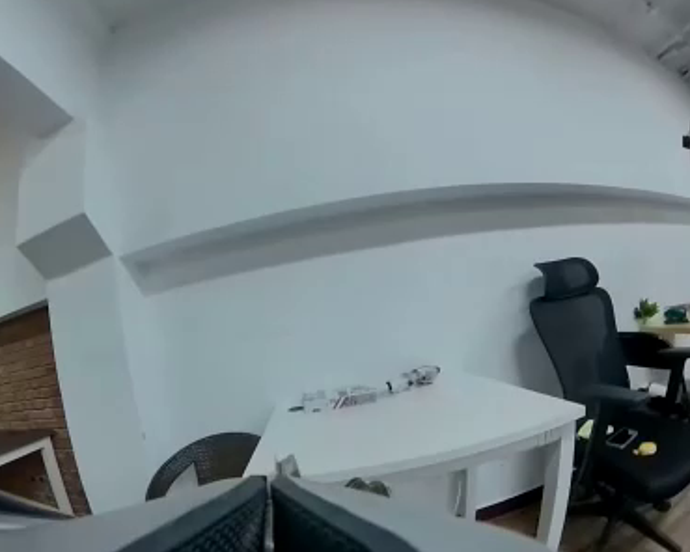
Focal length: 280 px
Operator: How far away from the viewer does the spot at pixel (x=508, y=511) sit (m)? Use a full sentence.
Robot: The spot at pixel (x=508, y=511) is at a depth of 1.061 m.
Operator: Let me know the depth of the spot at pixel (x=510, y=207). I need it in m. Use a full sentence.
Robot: The spot at pixel (x=510, y=207) has a depth from the camera of 1.374 m.
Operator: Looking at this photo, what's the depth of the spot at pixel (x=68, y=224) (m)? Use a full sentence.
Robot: The spot at pixel (x=68, y=224) appears at a camera distance of 0.752 m.
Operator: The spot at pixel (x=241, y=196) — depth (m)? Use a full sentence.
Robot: The camera depth at the spot at pixel (x=241, y=196) is 1.021 m.
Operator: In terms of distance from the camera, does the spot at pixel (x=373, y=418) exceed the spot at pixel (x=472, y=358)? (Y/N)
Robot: N
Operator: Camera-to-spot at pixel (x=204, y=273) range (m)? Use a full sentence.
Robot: In this image, the depth of the spot at pixel (x=204, y=273) is roughly 1.098 m.
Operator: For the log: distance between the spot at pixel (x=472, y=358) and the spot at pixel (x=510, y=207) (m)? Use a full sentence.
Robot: Measured in 3D, the distance from the spot at pixel (x=472, y=358) to the spot at pixel (x=510, y=207) is 0.745 m.
